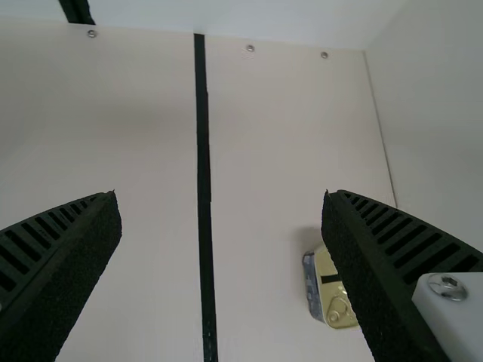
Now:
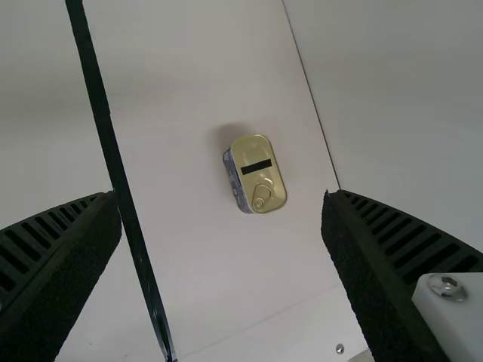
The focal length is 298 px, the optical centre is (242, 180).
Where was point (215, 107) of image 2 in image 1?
[302, 209]
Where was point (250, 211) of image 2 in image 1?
[323, 321]
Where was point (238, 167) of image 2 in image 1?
[318, 274]
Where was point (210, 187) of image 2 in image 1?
[285, 286]
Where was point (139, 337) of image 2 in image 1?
out of view
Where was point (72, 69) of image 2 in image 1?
[188, 160]
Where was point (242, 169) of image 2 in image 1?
[322, 277]
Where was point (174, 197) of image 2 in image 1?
[251, 289]
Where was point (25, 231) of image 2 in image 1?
on the gripper
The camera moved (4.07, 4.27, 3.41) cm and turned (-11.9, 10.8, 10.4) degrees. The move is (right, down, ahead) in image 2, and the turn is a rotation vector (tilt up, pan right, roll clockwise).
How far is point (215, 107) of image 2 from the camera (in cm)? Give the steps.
In image 1: (302, 209)
Lens distortion: small
Without the rotation = (302, 209) rotated by (11.9, -10.8, -10.4) degrees = (244, 141)
Parallax in y = 141 - 107 = 34 px
Pixels from centre = 141 - 180 = -39 px
Depth = (focal length * move down - pixels from centre * move ahead) / parallax = (298 * 4.27 - (-39) * 3.41) / 34 = (1272.46 - (-132.99)) / 34 = 1405.45 / 34 = 41.3 cm
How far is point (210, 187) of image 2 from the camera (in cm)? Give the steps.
In image 1: (285, 286)
Lens distortion: small
Without the rotation = (285, 286) rotated by (11.9, -10.8, -10.4) degrees = (240, 216)
Parallax in x = 240 - 210 = 30 px
Pixels from centre = 240 - 242 = -2 px
Depth = (focal length * move right - pixels from centre * move ahead) / parallax = (298 * 4.07 - (-2) * 3.41) / 30 = (1212.86 - (-6.82)) / 30 = 1219.68 / 30 = 40.7 cm
